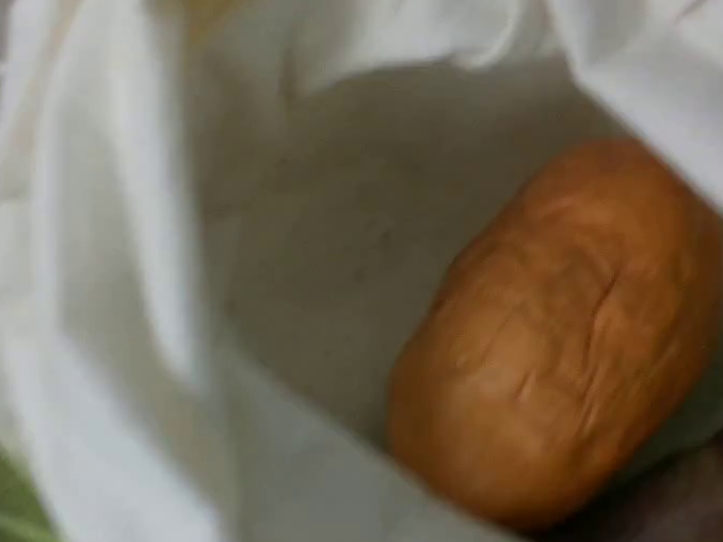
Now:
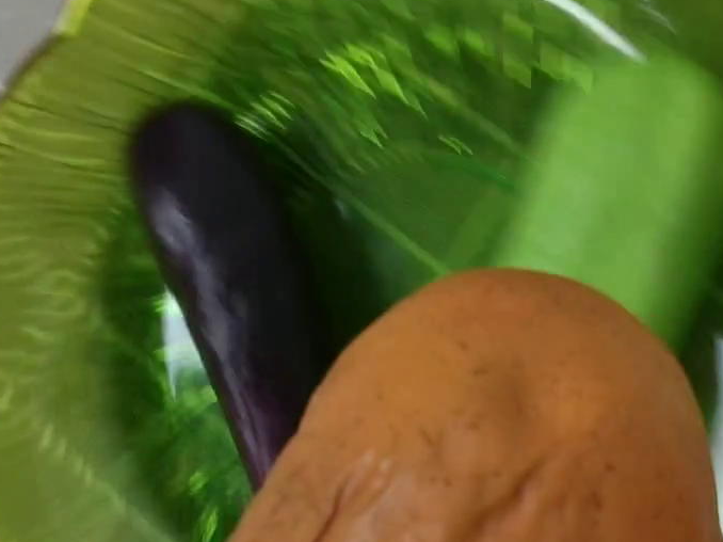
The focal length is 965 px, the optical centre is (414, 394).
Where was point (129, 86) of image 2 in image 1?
out of view
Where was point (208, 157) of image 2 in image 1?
out of view
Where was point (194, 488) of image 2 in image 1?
out of view
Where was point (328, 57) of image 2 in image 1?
out of view
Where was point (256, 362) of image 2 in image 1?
out of view
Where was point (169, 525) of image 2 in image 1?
out of view
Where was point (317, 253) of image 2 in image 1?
out of view
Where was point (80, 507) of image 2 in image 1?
out of view
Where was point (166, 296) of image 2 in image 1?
out of view
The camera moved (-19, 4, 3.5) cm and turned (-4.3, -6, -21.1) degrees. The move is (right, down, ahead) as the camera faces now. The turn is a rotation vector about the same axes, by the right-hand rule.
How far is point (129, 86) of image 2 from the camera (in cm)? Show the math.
Same point in image 1: out of view, so can't triangulate
Depth by eye ~ 28.3 cm
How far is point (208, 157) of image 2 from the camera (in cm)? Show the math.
Same point in image 1: out of view, so can't triangulate
Depth by eye ~ 27.0 cm
